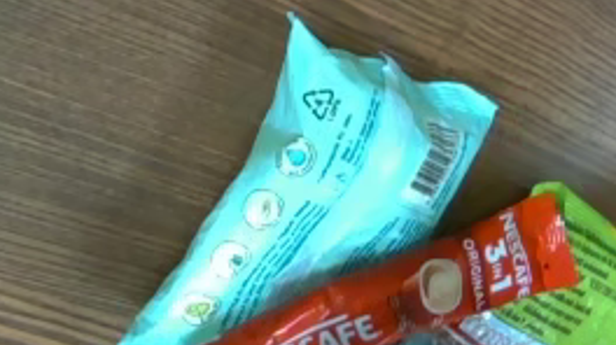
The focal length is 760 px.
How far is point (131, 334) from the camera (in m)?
0.240
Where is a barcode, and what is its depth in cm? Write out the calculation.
Pixel: (439, 164)
Edge pixels: (426, 199), (446, 127)
Size in the image = √((446 - 426)² + (199 - 127)²) = 75 px
True size ≈ 2.4 cm
Depth = focal length × true size / size in the image = 760 × 2.4 / 75 = 24.3 cm
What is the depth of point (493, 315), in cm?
26.8
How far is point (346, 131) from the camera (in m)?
0.224
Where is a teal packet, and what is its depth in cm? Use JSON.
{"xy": [339, 192], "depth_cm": 22.9}
